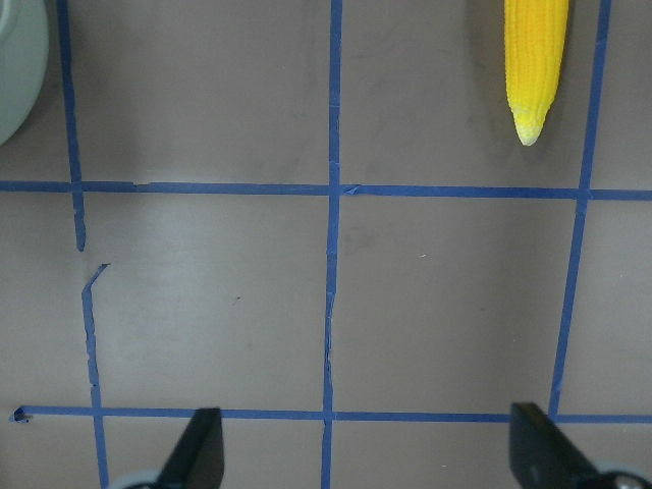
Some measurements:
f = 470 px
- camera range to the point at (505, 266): 18.3 in
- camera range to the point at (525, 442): 5.3 in
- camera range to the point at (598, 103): 16.9 in
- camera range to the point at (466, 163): 17.4 in
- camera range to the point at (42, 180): 17.6 in
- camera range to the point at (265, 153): 17.4 in
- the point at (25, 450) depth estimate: 20.2 in
